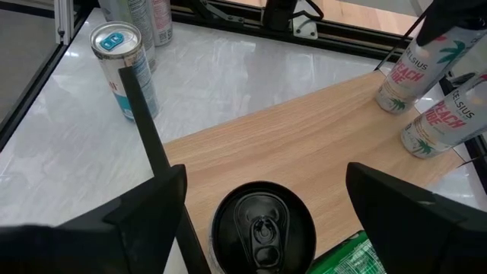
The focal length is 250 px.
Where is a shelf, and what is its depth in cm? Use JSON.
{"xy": [305, 159], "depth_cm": 33.2}
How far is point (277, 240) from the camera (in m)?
0.125
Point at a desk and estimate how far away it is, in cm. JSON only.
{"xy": [68, 159], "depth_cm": 32.8}
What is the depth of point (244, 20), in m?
0.489
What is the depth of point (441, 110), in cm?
28.5
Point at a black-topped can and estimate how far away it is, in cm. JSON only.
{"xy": [262, 224], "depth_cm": 13.0}
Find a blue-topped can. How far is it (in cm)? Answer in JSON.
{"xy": [116, 55], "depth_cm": 25.2}
